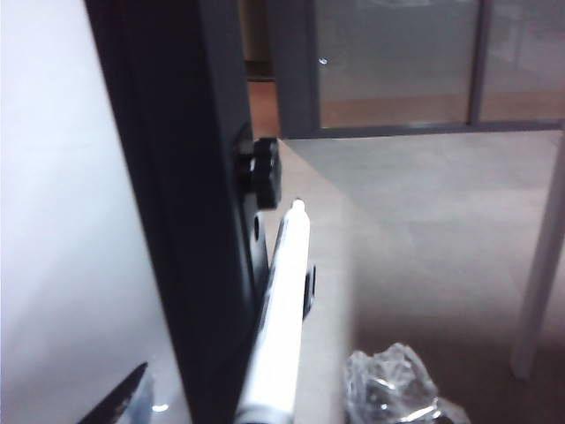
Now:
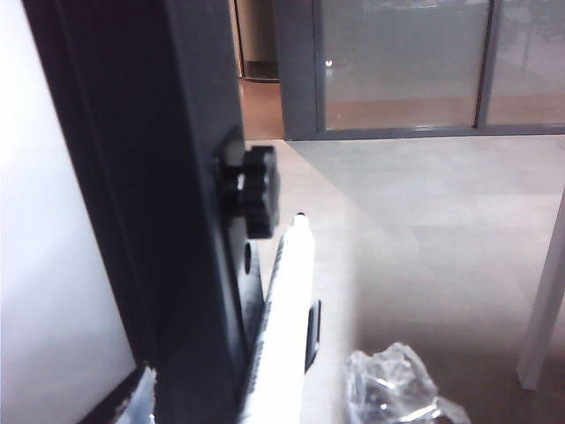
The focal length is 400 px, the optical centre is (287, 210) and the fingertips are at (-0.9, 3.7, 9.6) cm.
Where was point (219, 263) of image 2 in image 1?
[236, 229]
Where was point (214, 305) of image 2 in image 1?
[231, 261]
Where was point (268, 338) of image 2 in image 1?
[273, 294]
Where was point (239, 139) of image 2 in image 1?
[251, 131]
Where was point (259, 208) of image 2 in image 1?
[267, 185]
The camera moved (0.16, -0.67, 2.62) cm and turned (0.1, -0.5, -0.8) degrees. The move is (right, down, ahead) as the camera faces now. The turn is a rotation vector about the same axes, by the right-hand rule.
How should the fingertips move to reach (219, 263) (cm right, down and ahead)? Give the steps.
Same point in image 1: (236, 229)
Lens distortion: small
Without the rotation = (236, 229) rotated by (-0.1, 0.5, 0.8) degrees = (239, 229)
Shift in y = 229 − 263 = -34 px
Pixels from centre = 229 − 210 = 19 px
Depth = (focal length × move down − pixels from centre × move ahead) / shift = (400 × (-0.67) − 19 × 2.62) / (-34) = (-268 − 49.78) / (-34) = -317.78 / (-34) = 9.3 cm
Right of the camera = (x − centre x) × depth / focal length = (219 − 287) × 9.3 / 400 = -1.6 cm
Down from the camera = (y − centre y) × depth / focal length = (263 − 210) × 9.3 / 400 = 1.2 cm
From the fingertips = (right, down, depth) − fingertips = (-1.6, 1.2, 9.3) − (-0.9, 3.7, 9.6) = (-0.7, -2.5, -0.3) cm
Is that point where the fingertips would close? no
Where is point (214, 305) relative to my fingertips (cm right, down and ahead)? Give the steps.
Same point in image 1: (231, 261)
Lens distortion: small
Without the rotation = (231, 261) rotated by (-0.1, 0.5, 0.8) degrees = (234, 261)
Shift in y = 261 − 305 = -44 px
Pixels from centre = 261 − 210 = 51 px
Depth = (focal length × move down − pixels from centre × move ahead) / shift = (400 × (-0.67) − 51 × 2.62) / (-44) = (-268 − 133.62) / (-44) = -401.62 / (-44) = 9.1 cm
Right of the camera = (x − centre x) × depth / focal length = (214 − 287) × 9.1 / 400 = -1.7 cm
Down from the camera = (y − centre y) × depth / focal length = (305 − 210) × 9.1 / 400 = 2.2 cm
From the fingertips = (right, down, depth) − fingertips = (-1.7, 2.2, 9.1) − (-0.9, 3.7, 9.6) = (-0.8, -1.5, -0.5) cm
Is that point where the fingertips would close? maybe
